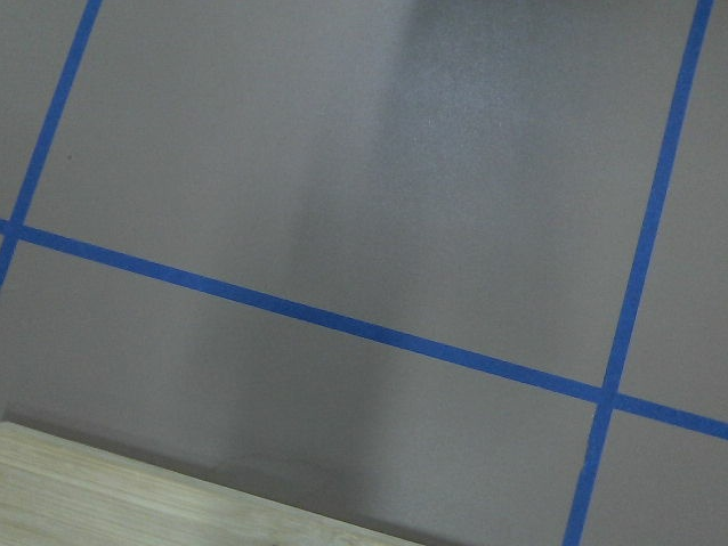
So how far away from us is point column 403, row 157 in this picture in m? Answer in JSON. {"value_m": 0.346}
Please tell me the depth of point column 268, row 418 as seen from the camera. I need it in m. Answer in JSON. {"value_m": 0.334}
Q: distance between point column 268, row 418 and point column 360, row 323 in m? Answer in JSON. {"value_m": 0.083}
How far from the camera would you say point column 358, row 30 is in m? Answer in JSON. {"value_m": 0.354}
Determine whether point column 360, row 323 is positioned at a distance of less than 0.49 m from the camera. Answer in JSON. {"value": true}
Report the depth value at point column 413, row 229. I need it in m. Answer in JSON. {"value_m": 0.341}
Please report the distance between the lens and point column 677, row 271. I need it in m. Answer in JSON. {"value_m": 0.334}
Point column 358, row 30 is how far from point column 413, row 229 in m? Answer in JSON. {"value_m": 0.141}
